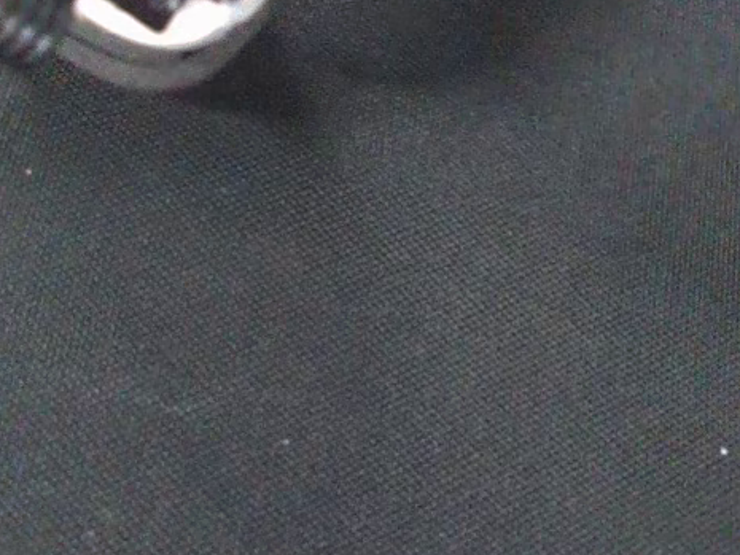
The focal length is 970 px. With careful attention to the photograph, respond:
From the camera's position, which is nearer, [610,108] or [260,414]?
[260,414]

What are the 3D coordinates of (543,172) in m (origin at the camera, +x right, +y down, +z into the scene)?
(0.023, -0.014, 0.129)

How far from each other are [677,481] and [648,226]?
0.033 m

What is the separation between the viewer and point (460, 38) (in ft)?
0.442

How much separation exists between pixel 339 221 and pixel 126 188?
2.6cm

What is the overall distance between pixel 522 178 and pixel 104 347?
57 mm

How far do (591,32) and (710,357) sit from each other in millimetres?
48

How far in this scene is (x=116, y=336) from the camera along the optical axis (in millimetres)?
112

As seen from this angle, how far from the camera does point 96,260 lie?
0.377 feet

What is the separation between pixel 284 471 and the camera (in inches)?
4.30

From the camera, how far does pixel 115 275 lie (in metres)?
0.114

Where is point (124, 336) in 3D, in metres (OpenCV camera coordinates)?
(-0.028, 0.007, 0.112)

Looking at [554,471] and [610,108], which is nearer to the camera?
[554,471]

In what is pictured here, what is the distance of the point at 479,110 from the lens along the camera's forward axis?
13.1 cm

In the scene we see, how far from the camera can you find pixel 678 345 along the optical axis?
0.123 m

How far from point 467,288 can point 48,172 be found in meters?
0.053

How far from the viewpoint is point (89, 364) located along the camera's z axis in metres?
0.110

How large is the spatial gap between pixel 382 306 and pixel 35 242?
1.65 inches

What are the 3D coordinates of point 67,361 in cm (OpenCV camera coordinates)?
(-3.4, 1.0, 11.0)

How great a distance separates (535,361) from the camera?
0.119 meters
